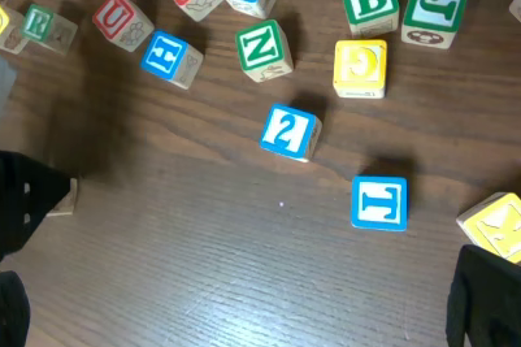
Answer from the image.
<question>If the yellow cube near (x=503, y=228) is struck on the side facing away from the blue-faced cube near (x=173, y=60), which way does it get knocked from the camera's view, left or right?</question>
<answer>left</answer>
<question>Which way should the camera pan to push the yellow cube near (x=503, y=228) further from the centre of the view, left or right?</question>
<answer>left</answer>
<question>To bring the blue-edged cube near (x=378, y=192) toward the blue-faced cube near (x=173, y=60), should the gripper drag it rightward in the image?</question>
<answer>no</answer>
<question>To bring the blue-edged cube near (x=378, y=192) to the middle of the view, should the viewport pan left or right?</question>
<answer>right</answer>
